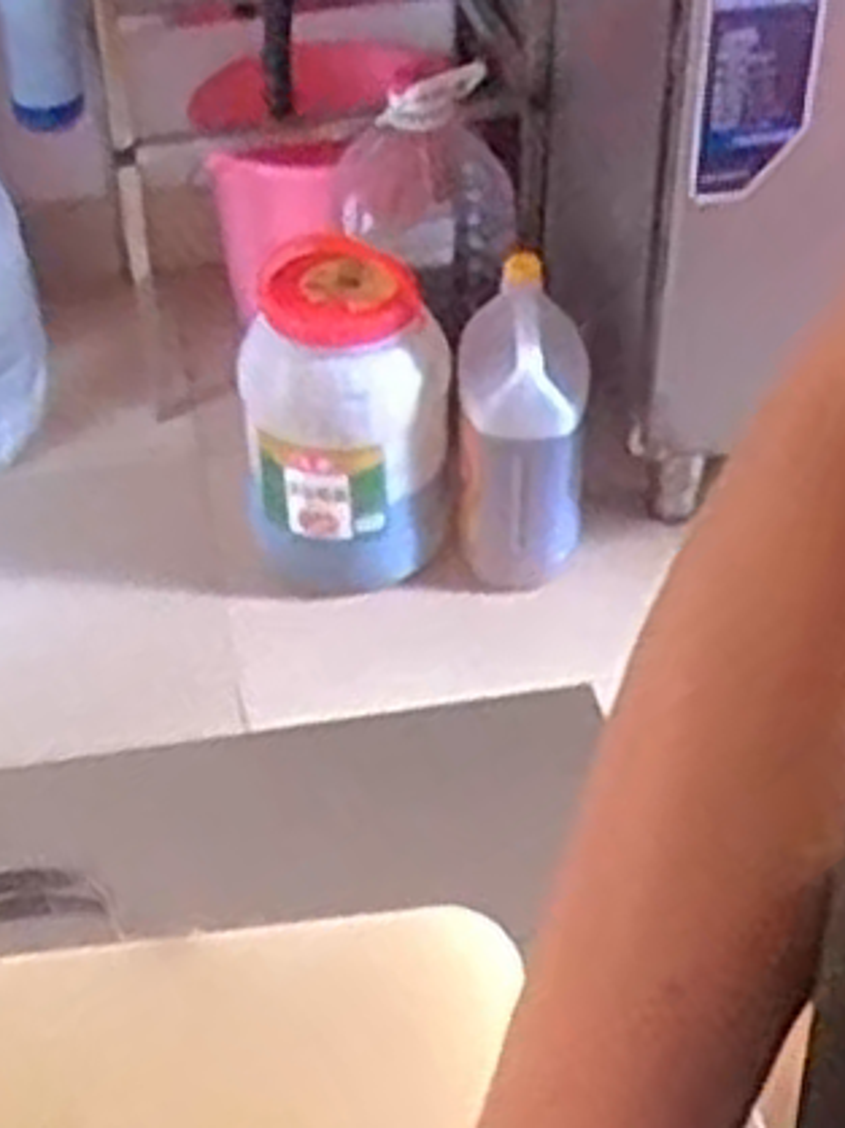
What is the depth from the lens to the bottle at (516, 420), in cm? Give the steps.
Opposite edges: (522, 249), (522, 590)
True size parallel to the image plane ≈ 35.5 cm
Size in the image = 590 − 249 = 341 px
Focal length ≈ 1760 px
Depth = focal length × true size ÷ size in the image = 1760 × 35.5 ÷ 341 = 183.2 cm
